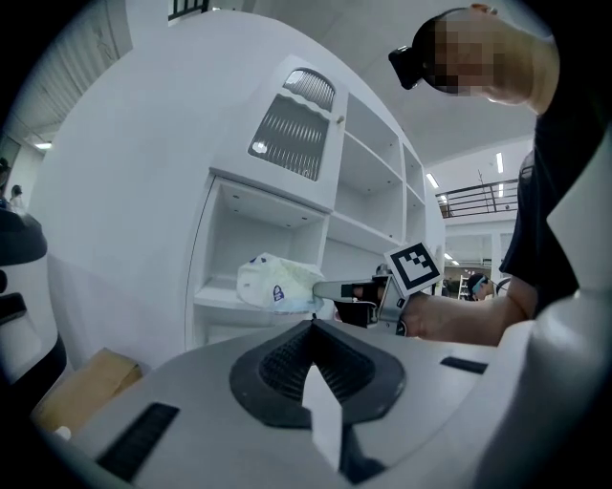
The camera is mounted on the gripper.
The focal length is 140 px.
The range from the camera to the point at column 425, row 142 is 318.4 centimetres.
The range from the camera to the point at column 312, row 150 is 34.2 centimetres.
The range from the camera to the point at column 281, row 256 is 54.6 centimetres.
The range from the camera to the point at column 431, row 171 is 372.3 centimetres.
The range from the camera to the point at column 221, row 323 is 43.9 centimetres.
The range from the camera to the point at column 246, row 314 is 48.4 centimetres.
